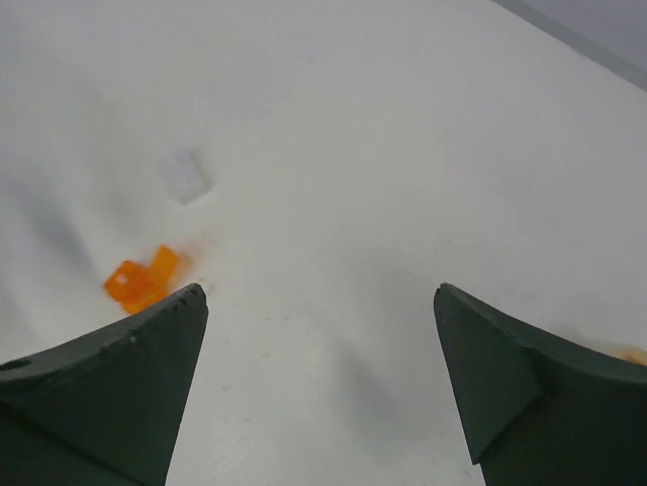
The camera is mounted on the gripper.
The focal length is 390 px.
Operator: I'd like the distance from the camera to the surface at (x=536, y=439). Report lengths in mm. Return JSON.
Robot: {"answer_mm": 79}
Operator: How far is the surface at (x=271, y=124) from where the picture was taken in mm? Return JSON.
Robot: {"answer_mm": 459}
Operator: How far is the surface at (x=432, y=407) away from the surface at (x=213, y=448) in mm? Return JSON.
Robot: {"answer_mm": 201}
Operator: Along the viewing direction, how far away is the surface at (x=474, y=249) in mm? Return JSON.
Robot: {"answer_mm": 377}
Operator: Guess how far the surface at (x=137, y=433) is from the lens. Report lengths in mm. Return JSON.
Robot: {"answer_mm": 94}
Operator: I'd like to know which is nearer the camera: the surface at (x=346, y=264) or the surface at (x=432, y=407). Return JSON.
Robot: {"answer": "surface at (x=432, y=407)"}
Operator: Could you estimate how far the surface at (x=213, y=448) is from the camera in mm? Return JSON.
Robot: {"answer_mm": 358}
